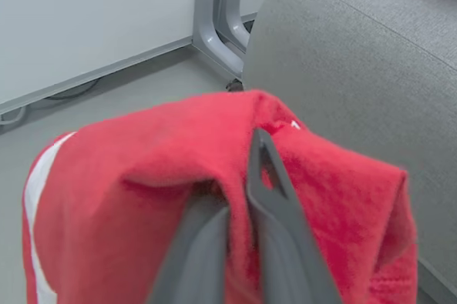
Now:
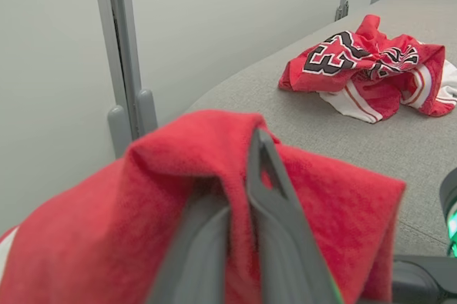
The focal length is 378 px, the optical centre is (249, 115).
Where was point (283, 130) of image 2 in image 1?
[407, 3]
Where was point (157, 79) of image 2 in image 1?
out of view
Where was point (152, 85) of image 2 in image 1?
out of view
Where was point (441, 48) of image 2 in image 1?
out of view
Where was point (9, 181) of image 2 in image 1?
[93, 5]
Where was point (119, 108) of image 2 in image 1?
out of view
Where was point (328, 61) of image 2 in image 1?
out of view
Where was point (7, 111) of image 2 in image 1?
out of view
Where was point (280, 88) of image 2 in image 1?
out of view
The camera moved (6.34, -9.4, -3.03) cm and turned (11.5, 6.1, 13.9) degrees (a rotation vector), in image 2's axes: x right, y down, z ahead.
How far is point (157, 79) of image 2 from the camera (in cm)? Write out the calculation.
Same point in image 1: out of view, so can't triangulate
Depth ≈ 83.5 cm
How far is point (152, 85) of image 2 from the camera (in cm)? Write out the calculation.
Same point in image 1: out of view, so can't triangulate
Depth ≈ 82.8 cm
